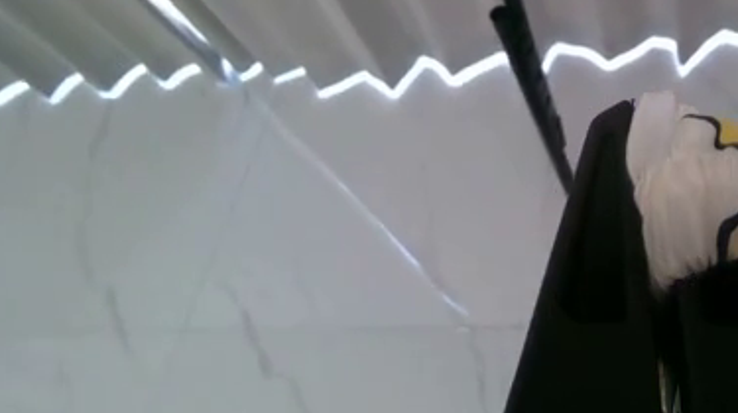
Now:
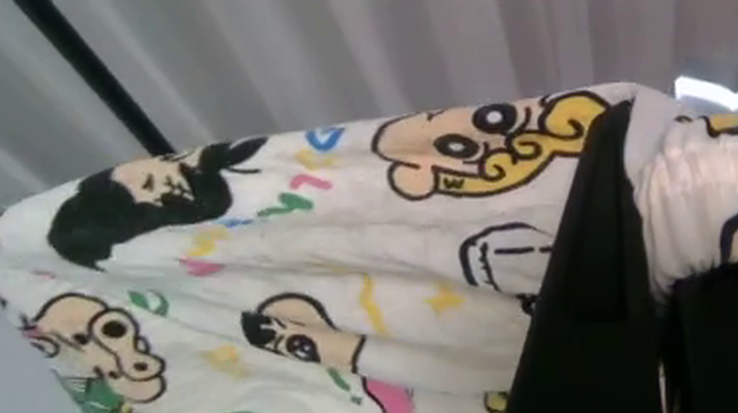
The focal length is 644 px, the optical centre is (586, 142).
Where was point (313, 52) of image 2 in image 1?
out of view
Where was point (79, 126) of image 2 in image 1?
out of view
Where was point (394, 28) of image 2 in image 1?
out of view
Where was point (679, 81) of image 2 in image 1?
out of view
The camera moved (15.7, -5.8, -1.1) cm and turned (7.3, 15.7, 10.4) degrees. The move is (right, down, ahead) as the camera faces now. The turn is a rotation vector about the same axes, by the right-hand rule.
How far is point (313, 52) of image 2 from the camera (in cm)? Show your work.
Match in image 1: out of view, so can't triangulate
Depth ≈ 131.9 cm
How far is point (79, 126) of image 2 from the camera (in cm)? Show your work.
Match in image 1: out of view, so can't triangulate
Depth ≈ 128.9 cm
